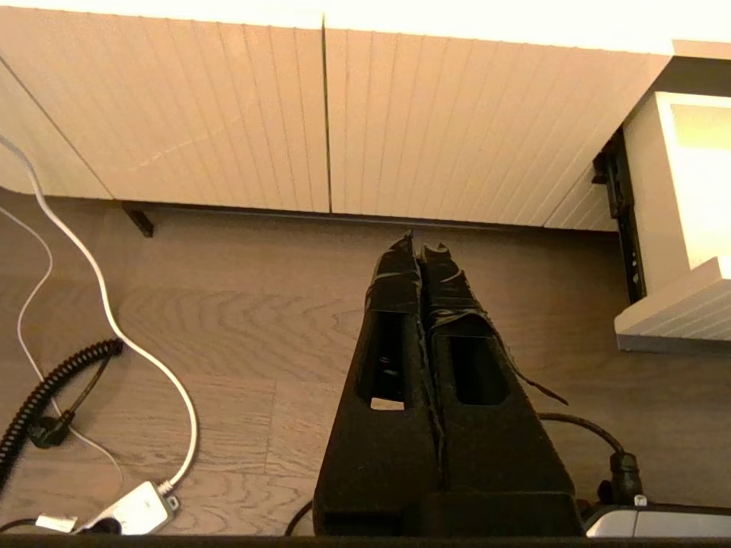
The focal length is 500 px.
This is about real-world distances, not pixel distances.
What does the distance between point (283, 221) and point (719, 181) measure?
2.054 feet

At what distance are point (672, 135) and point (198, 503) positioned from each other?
2.390ft

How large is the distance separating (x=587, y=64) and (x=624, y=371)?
0.515 m

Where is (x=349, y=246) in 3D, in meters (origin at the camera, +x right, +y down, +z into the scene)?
(-0.027, -0.047, 0.853)

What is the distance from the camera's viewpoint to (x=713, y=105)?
488 millimetres

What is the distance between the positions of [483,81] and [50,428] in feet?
2.409

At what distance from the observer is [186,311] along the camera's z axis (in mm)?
800

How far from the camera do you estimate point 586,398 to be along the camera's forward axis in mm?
750

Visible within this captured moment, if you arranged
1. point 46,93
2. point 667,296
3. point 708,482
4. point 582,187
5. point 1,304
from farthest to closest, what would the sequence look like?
point 1,304 > point 708,482 > point 582,187 > point 46,93 > point 667,296

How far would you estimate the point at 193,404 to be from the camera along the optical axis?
2.429 ft

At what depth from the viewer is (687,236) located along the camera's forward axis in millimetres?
436

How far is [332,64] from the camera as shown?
1.502 feet

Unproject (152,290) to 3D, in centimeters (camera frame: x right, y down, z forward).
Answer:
(-34.9, 2.7, 81.3)

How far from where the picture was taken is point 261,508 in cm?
68.3

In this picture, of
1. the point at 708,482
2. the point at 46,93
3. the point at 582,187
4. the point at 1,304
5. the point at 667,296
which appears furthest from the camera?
the point at 1,304

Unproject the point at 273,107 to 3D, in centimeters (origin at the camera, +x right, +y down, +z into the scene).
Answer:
(-9.5, -17.2, 51.7)

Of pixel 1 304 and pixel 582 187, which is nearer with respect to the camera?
pixel 582 187

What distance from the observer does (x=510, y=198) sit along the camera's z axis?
65.2 centimetres

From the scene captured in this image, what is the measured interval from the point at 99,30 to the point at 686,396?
0.889 meters

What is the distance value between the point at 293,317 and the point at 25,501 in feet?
1.475

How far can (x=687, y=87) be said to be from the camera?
1.583 ft

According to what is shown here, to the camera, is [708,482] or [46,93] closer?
[46,93]

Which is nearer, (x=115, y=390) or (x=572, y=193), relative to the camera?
(x=572, y=193)
